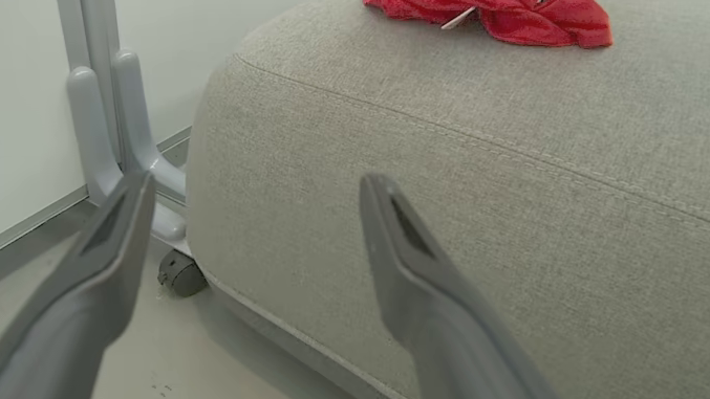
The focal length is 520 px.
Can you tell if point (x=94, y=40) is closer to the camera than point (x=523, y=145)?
No

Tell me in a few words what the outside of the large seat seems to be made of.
Woven grey fabric

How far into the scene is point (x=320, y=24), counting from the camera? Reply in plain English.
Point (x=320, y=24) lies at roughly 415 millimeters from the camera.

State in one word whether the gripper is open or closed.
Open

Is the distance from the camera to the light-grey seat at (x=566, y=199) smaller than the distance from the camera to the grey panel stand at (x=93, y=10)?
Yes

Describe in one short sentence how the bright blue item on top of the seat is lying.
The item on top of the seat is red, not blue, and it lies crumpled.

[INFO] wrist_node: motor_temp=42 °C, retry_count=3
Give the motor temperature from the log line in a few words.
42 °C

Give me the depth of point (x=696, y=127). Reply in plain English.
Point (x=696, y=127) sits 326 millimeters from the camera.

